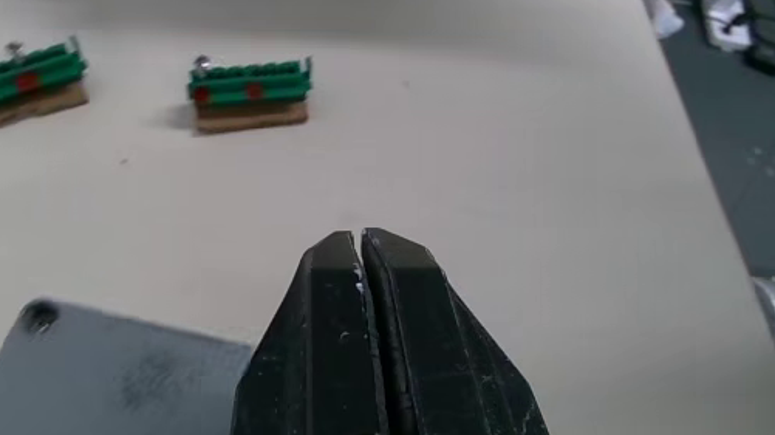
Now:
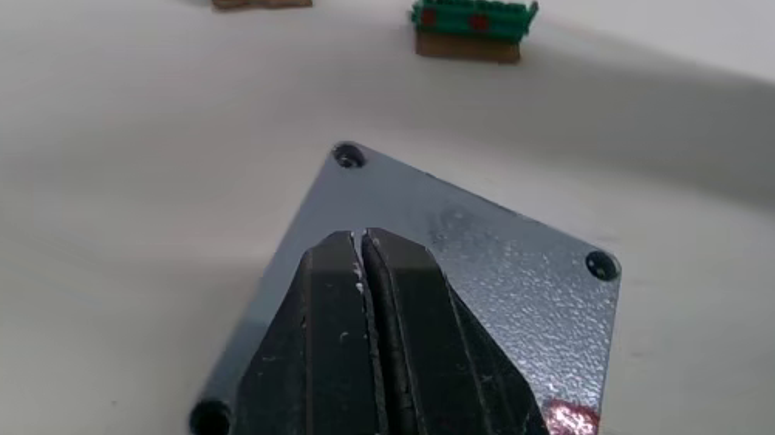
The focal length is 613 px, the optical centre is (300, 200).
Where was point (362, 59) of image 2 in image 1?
[142, 151]
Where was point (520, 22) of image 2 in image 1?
[298, 80]
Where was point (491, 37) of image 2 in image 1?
[272, 100]
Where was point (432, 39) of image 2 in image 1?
[213, 113]
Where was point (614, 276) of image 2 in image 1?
hidden
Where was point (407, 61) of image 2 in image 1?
[189, 140]
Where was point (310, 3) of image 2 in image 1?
[85, 100]
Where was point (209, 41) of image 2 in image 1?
out of view
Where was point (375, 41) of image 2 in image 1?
[155, 127]
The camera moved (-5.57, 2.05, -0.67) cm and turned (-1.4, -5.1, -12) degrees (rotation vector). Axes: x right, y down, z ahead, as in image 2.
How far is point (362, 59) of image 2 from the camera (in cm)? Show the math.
In image 1: (142, 151)
Lens distortion: small
Without the rotation = (142, 151) rotated by (1.4, 5.1, 12) degrees = (213, 111)
Parallax in x = 213 - 362 = -149 px
Pixels from centre = 213 - 300 = -87 px
Depth = (focal length * move right - pixels from centre * move ahead) / parallax = (613 * (-5.57) - (-87) * (-0.67)) / (-149) = (-3414.41 - 58.29) / (-149) = -3472.7 / (-149) = 23.3 cm
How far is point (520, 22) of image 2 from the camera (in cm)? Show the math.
In image 1: (298, 80)
Lens distortion: small
Without the rotation = (298, 80) rotated by (1.4, 5.1, 12) degrees = (379, 72)
Parallax in x = 379 - 520 = -141 px
Pixels from centre = 379 - 300 = 79 px
Depth = (focal length * move right - pixels from centre * move ahead) / parallax = (613 * (-5.57) - 79 * (-0.67)) / (-141) = (-3414.41 - (-52.93)) / (-141) = -3361.48 / (-141) = 23.8 cm
